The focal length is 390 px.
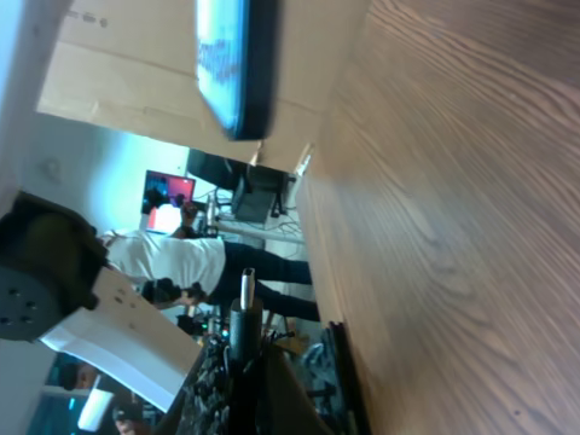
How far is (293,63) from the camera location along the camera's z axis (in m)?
0.74

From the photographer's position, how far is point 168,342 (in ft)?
1.07

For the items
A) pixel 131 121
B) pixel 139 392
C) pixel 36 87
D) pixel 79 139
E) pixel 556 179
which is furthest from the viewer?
pixel 79 139

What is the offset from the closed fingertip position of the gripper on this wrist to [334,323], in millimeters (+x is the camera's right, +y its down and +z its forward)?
(67, 107, 438)

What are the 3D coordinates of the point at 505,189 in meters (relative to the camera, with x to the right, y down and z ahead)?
(0.167, -0.022, 0.321)

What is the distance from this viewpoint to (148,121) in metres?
0.80

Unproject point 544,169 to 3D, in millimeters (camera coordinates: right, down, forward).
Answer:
(178, -34, 292)

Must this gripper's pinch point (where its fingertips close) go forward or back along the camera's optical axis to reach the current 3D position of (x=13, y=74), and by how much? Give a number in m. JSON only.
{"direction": "forward", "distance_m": 0.110}

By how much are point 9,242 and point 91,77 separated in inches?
23.68

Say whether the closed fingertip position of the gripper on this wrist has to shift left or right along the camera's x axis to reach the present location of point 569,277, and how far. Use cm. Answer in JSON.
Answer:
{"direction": "right", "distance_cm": 18.3}

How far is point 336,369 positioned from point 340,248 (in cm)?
16.7

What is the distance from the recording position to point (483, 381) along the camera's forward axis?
0.30m

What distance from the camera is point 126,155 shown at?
4.08 meters

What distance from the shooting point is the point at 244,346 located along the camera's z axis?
0.08 m

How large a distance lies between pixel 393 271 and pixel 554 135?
20.2 cm

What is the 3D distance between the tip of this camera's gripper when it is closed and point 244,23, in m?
0.07

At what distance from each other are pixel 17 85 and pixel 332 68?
624 mm

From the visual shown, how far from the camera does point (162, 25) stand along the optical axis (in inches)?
27.34

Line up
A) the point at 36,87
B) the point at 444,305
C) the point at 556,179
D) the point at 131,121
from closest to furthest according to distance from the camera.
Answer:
the point at 36,87
the point at 556,179
the point at 444,305
the point at 131,121

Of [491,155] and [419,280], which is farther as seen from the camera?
[419,280]

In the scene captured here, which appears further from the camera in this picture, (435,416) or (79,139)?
(79,139)

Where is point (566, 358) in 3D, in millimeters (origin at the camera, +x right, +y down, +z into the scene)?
(166, 85, 252)

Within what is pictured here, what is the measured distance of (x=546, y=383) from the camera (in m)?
0.26

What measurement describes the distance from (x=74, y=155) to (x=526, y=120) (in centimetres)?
452.0

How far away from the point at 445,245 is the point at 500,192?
69 millimetres

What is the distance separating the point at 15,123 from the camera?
0.740 ft

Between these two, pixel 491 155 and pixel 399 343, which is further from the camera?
pixel 399 343
